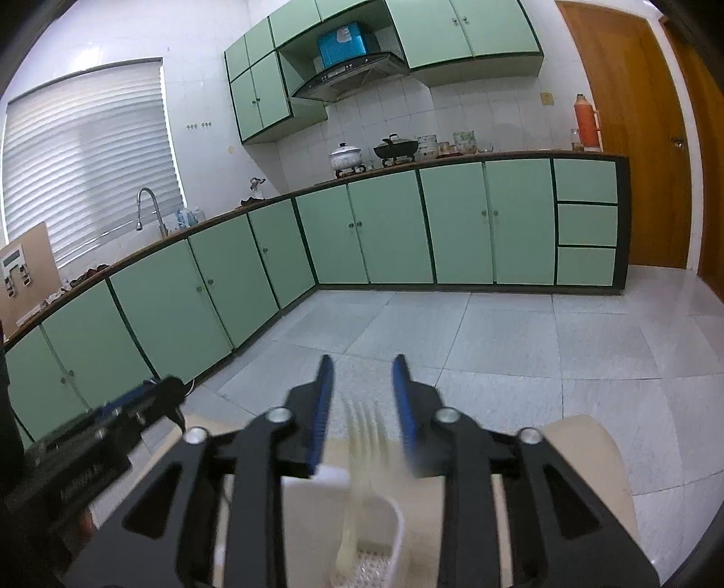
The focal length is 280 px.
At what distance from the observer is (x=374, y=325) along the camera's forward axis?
1.481 metres

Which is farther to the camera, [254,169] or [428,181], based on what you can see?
[254,169]

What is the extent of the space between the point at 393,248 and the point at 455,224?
0.425 m

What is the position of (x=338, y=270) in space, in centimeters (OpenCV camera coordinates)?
(-18.3, -18.2, 198.1)

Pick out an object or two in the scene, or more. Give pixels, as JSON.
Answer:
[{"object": "white holder", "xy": [398, 529]}, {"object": "pale plastic fork", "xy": [364, 434]}]

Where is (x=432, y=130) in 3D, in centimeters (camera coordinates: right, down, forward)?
(48.1, -116.4, 166.0)

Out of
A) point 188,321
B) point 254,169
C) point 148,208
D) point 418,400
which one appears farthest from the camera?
point 254,169

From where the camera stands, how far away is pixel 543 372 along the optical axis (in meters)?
0.861

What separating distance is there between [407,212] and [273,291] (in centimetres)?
97.3

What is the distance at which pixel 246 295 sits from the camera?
5.087 feet

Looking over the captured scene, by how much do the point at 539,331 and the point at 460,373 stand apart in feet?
1.482

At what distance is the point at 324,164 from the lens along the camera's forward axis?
2193mm

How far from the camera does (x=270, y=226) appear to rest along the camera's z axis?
171.7 cm

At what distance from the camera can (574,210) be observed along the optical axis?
40.95 inches

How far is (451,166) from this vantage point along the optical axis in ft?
4.185

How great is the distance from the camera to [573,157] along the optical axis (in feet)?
3.023

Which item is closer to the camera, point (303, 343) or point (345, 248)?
point (303, 343)

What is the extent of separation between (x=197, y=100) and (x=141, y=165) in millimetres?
737
